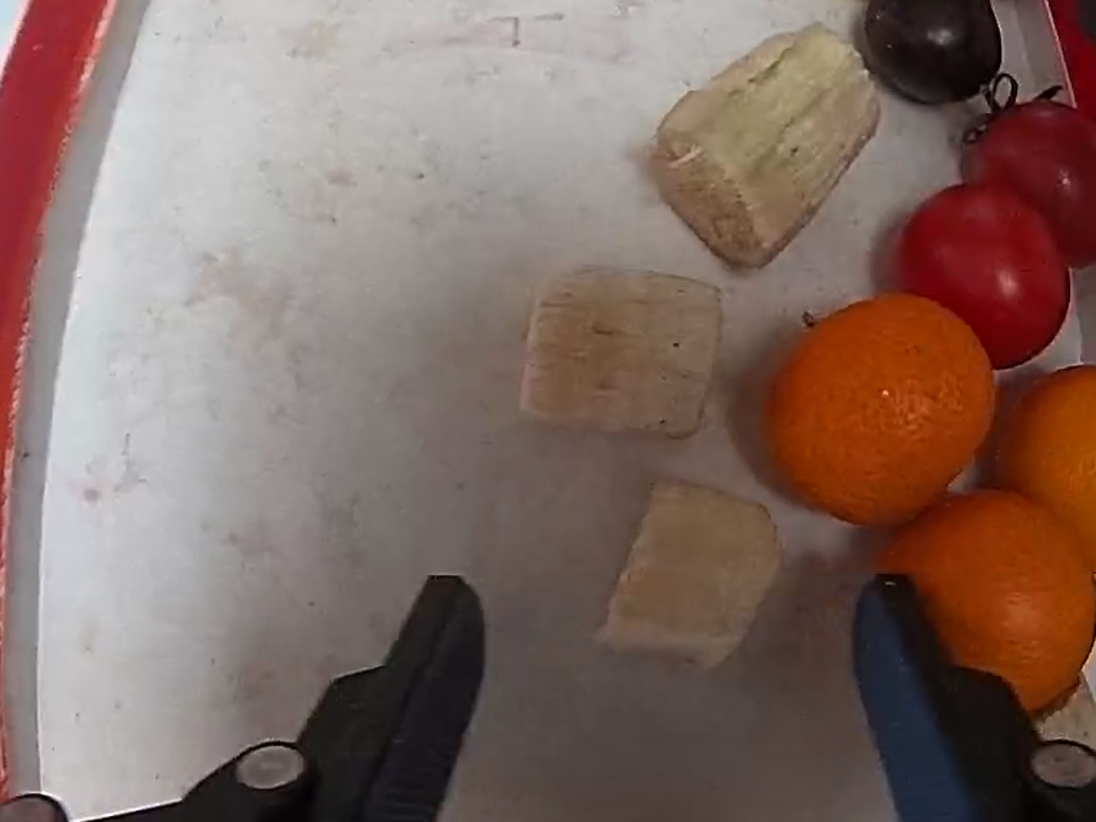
The width of the pale cane chunk is 19 mm.
